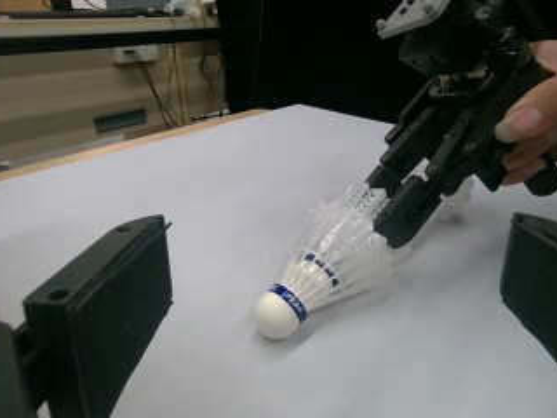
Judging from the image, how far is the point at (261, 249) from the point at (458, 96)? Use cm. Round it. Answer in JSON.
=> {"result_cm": 17}
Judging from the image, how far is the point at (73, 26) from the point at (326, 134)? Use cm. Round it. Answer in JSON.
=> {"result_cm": 118}
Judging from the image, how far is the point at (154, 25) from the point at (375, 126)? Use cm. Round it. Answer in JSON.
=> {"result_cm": 127}
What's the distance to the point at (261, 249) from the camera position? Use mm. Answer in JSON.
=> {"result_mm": 290}
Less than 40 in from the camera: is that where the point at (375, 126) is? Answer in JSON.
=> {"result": true}
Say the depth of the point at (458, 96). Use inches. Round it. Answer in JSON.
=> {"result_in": 9}
